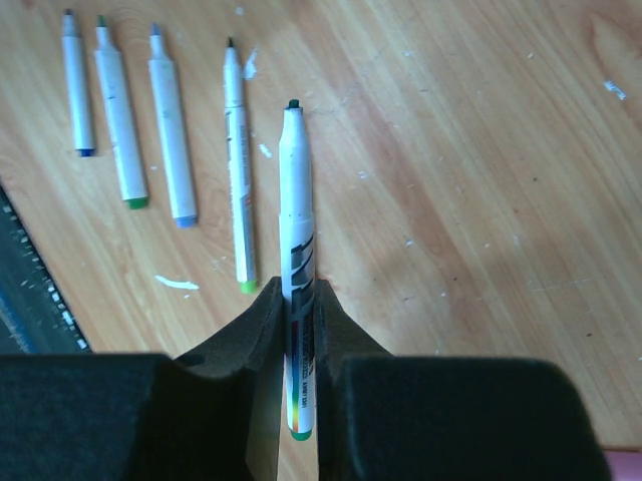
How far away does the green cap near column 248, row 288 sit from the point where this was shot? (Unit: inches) Approx. 9in.
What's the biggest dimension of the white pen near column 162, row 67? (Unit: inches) Approx. 4in.
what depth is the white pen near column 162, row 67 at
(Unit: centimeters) Approx. 21cm.
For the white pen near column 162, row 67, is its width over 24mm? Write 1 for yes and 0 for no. 0
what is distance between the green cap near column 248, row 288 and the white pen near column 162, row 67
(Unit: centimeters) Approx. 13cm.
